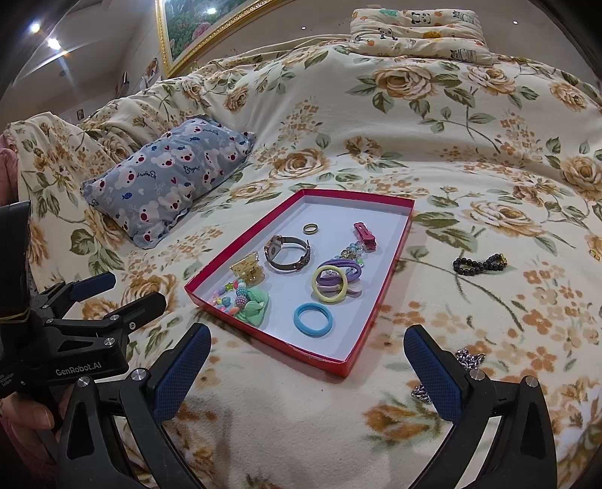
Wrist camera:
What's the camera depth reading for the watch at (288, 258)? [cm] about 31.1 cm
What distance separates the spot at pixel (318, 451) from the camera? [cm] about 11.0 cm
The pink clip at (364, 235) — depth? [cm] about 30.0 cm
Which is further off, the spot at pixel (485, 346) or the spot at pixel (335, 163)? the spot at pixel (335, 163)
Between the spot at pixel (259, 179) and the spot at pixel (441, 392), what's closest to the camera? the spot at pixel (441, 392)
